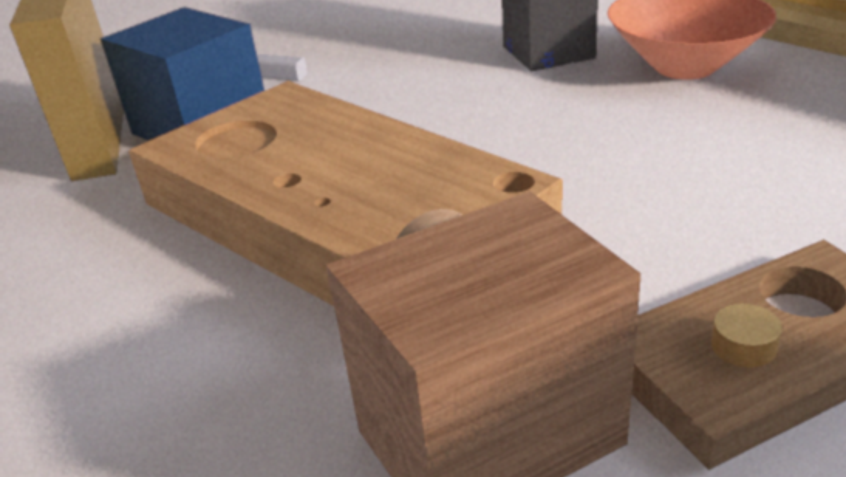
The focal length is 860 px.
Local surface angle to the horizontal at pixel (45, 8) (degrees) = 0
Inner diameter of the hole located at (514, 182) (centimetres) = 1.9
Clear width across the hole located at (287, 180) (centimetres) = 1.3
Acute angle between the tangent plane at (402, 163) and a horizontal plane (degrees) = 0
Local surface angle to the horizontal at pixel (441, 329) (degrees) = 0
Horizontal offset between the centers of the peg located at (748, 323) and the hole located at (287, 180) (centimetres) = 21.3
